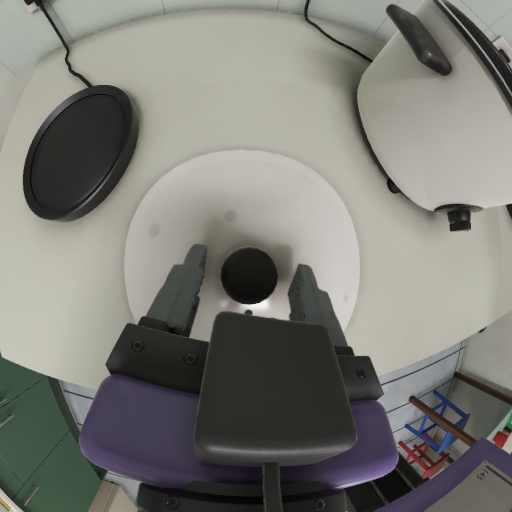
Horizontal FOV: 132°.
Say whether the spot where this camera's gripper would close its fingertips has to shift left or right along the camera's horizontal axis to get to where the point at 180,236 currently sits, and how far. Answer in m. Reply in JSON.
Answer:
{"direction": "left", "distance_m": 0.059}

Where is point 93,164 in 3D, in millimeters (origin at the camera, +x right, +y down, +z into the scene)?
(-175, -99, 179)

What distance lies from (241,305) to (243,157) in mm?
138

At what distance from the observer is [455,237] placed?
0.816 feet

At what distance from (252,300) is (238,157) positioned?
136 mm

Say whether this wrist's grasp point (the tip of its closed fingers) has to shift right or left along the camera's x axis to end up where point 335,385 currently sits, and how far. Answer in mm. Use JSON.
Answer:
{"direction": "right", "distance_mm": 22}

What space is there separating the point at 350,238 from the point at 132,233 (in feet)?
0.712

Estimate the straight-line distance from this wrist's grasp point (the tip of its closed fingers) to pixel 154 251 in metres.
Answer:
0.090

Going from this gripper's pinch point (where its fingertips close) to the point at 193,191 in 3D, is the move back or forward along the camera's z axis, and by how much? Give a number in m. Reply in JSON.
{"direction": "forward", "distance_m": 0.029}

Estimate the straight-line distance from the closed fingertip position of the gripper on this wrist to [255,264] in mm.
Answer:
9

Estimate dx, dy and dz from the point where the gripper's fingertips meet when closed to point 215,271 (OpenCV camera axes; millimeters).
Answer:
(-28, 2, 19)

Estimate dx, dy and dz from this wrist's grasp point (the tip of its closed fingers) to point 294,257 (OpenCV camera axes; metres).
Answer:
(0.037, -0.009, 0.027)

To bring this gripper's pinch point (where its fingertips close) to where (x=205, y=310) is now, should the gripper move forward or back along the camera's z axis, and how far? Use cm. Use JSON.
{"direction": "forward", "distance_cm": 2.0}

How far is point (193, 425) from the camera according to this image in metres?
0.043

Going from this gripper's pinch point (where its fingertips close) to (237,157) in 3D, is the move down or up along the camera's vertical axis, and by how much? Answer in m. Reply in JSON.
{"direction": "up", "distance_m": 0.106}

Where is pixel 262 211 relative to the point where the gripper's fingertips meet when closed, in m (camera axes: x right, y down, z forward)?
(0.010, -0.048, 0.026)

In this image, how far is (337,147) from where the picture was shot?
225 millimetres

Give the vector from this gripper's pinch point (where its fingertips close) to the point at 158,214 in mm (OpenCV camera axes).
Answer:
(-85, -49, 29)

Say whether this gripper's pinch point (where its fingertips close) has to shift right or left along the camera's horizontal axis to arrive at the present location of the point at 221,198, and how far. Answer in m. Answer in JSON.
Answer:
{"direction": "left", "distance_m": 0.025}

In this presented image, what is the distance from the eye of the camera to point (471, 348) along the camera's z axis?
1.140 m
